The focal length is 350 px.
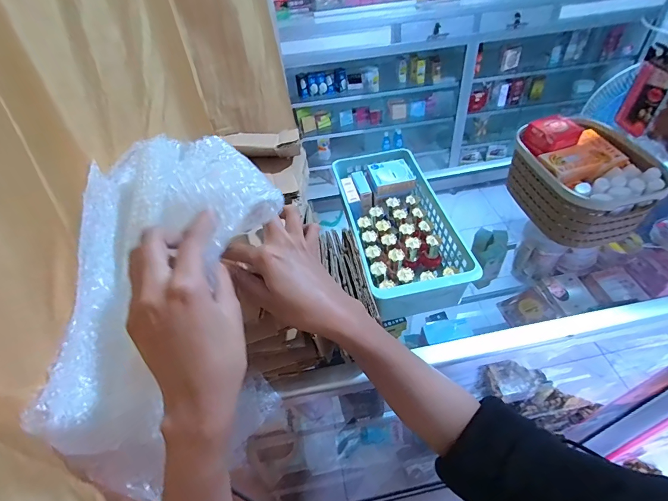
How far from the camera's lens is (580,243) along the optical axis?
1.696ft

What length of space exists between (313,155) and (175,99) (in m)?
1.353

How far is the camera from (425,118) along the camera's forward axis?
192.1 centimetres

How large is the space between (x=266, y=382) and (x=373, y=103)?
1.733m

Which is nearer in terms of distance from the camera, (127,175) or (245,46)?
(127,175)

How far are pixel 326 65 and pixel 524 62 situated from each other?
39.82 inches

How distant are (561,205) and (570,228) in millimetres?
37

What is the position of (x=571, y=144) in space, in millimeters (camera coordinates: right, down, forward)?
(381, -169, 561)

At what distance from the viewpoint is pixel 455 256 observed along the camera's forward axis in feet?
1.554

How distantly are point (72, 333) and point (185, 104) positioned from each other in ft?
1.642

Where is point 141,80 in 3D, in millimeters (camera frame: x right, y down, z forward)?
(-304, -267, 581)

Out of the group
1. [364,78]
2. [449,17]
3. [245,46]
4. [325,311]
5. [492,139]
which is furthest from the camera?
[492,139]

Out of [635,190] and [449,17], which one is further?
[449,17]

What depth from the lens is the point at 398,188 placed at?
0.564 metres

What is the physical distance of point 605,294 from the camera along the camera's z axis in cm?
67.6

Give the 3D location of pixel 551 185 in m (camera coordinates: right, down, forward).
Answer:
(0.316, -0.094, 0.507)

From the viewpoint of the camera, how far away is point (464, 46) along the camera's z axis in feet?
5.526

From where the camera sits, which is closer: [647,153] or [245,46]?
[647,153]

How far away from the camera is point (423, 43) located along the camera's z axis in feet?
5.404

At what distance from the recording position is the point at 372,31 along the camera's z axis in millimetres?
1605

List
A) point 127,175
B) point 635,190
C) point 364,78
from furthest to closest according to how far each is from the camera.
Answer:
point 364,78
point 127,175
point 635,190

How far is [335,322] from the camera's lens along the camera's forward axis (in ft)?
1.009

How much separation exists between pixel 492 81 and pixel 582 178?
1627mm
